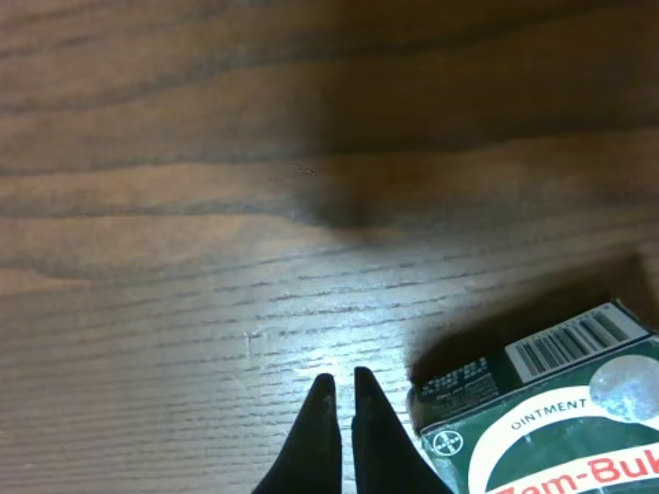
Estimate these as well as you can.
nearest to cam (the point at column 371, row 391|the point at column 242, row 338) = The point at column 371, row 391.
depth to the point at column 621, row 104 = 10.8 cm.
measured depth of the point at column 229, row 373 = 14.5 cm.
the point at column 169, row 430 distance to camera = 15.5 cm.
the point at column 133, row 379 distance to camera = 15.1 cm.
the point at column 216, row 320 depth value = 14.0 cm.
